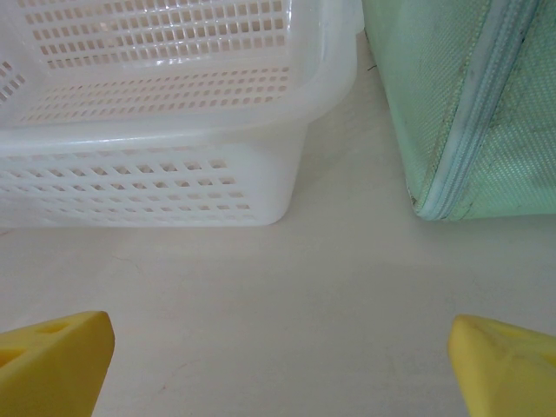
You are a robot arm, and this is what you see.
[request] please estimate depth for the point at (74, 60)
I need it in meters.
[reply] 0.350 m.
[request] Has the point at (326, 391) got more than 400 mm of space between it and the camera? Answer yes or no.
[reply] No.
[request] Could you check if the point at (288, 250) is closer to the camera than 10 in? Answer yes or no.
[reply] Yes.
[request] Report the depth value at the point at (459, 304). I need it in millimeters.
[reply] 161 mm.
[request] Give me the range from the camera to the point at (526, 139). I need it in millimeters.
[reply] 125 mm.
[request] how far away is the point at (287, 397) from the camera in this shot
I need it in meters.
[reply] 0.147 m.
